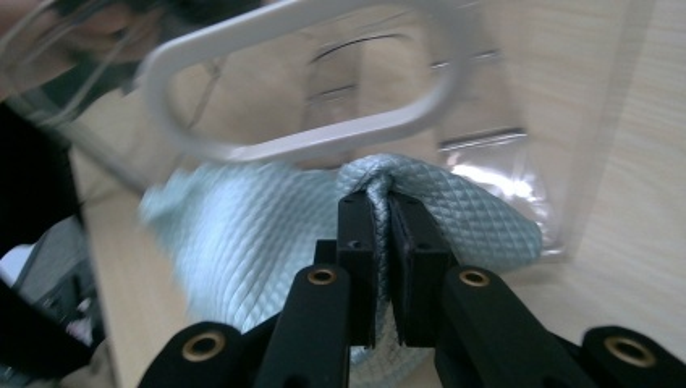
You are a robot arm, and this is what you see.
From the camera's point of view, which is nearer: the surface at x=612, y=33 or the pale blue quilted cloth at pixel x=267, y=235?
Answer: pale blue quilted cloth at pixel x=267, y=235
The surface at x=115, y=341 vs the surface at x=466, y=298, which is nearer the lens?
Answer: surface at x=466, y=298
Compute the depth of the surface at x=125, y=288 in camera coordinates. In centimetres, please. Digits only.
Answer: 22.9
how far the surface at x=125, y=288 from the pale blue quilted cloth at pixel x=267, y=235
In centimetres, please. Digits only.
Answer: 18.1
Measure the straight-line distance from the surface at x=67, y=306 to the surface at x=515, y=159. In centimetres, please. Digits only.
Answer: 146.2
Depth check: which is nearer the camera, the surface at x=515, y=159 or the surface at x=130, y=147?
Answer: surface at x=515, y=159
Less than 230 cm between the lens and the surface at x=67, y=306?
Answer: Yep
Compute the norm of the vector from the surface at x=130, y=147 to the surface at x=466, y=298. In centimetres, please. Digits only.
Answer: 36.5
